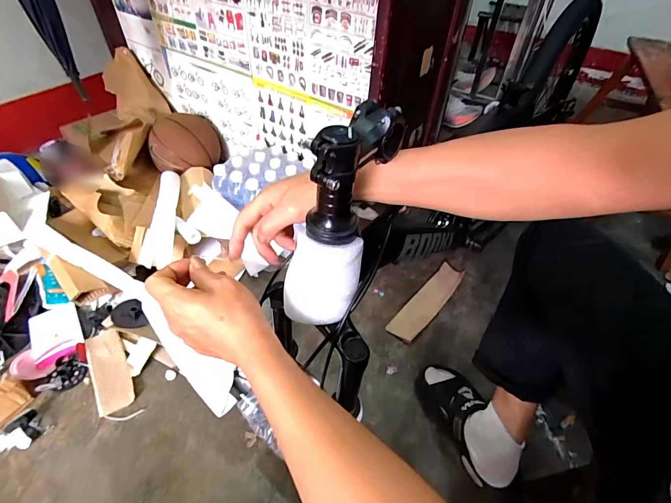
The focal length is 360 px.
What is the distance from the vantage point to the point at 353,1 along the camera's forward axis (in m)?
0.78

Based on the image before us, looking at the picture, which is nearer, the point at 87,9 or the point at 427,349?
the point at 427,349

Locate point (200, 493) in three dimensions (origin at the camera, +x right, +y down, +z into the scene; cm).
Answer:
(-26.1, 46.9, 68.8)

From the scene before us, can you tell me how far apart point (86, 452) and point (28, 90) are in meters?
1.23

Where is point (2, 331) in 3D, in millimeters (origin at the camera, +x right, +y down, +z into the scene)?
(-806, 193, 861)

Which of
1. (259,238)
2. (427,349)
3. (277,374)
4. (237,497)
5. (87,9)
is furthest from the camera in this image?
(87,9)

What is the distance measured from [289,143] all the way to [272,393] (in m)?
0.96

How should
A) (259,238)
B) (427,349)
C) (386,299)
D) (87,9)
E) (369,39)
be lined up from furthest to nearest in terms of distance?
(87,9) > (386,299) > (427,349) > (369,39) > (259,238)

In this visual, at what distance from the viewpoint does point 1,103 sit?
1.23 metres

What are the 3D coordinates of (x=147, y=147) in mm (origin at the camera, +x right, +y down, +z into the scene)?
(-636, -352, 1208)

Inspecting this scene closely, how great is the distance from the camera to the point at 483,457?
0.67 metres

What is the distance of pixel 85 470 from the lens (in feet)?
2.28

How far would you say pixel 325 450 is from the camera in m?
0.27

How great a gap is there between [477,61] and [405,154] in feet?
7.75

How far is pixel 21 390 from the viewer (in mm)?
759

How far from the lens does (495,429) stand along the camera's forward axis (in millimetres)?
673

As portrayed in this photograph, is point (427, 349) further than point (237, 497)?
Yes

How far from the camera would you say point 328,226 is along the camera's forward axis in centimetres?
31.5

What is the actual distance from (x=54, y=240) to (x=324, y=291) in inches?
34.36

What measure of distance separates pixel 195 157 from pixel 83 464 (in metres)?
0.90

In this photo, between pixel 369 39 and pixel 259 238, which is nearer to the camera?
pixel 259 238

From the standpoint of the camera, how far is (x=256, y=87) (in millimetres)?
1075

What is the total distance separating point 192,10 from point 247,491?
121.7 centimetres
